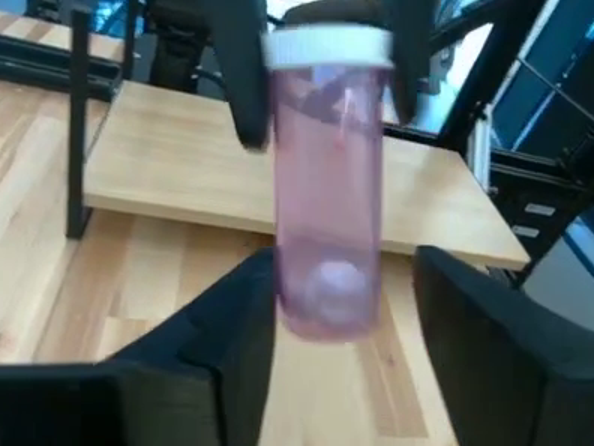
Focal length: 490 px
Q1. What's the depth to the pink vial at (329, 59)? Report lengths in cm.
A1. 9.2 centimetres

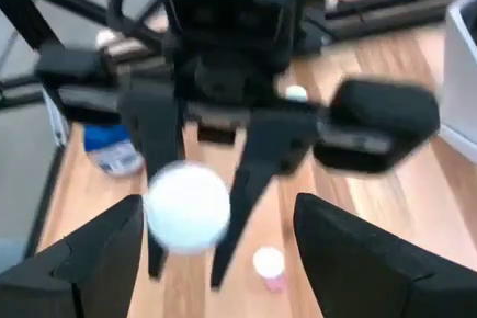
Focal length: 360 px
Q2. What's the depth to the white cap at (269, 261)? Report lengths in cm.
A2. 31.9 centimetres

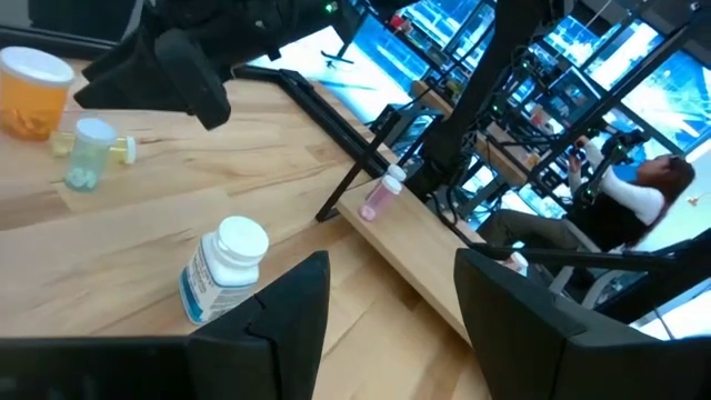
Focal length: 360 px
Q3. What's the depth to the white cap at (94, 131)? Report lengths in cm.
A3. 28.2 centimetres

